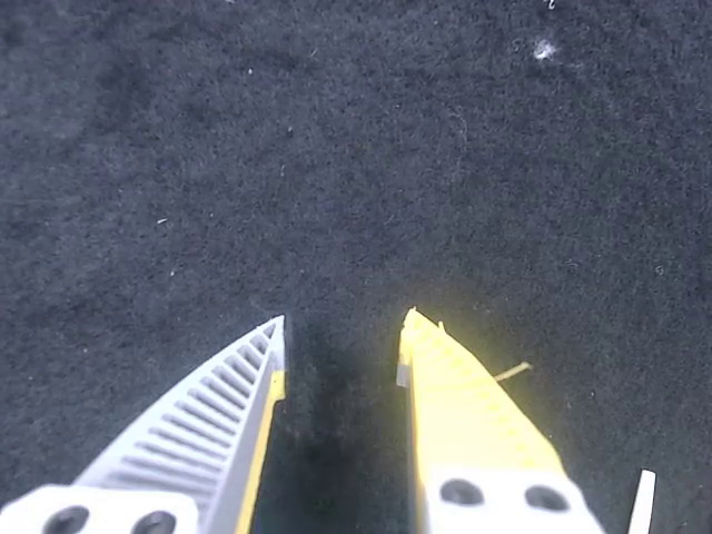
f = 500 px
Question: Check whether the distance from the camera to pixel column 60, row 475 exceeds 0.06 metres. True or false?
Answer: true

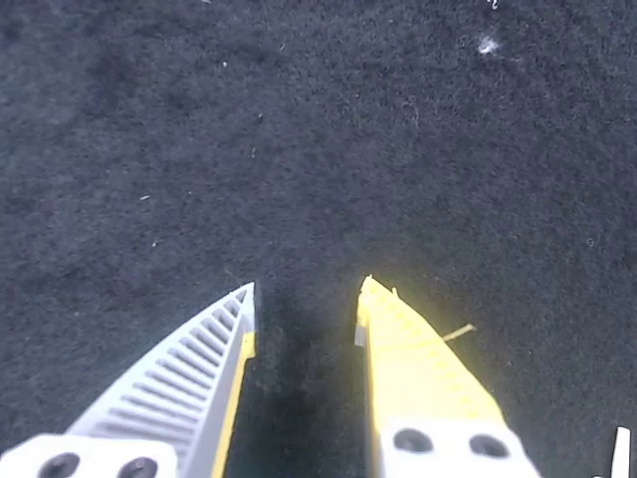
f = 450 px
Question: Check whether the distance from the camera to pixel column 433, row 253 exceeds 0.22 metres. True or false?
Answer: false

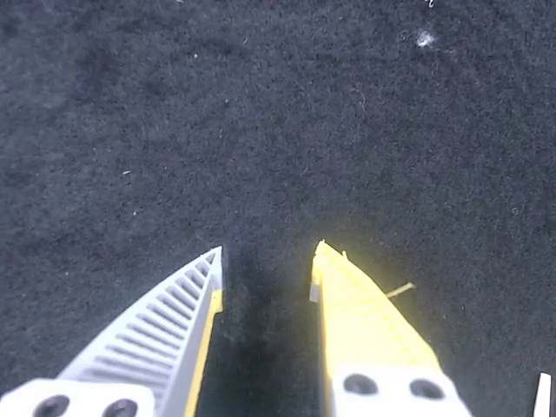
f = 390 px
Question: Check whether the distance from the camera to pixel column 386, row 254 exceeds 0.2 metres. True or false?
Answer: false

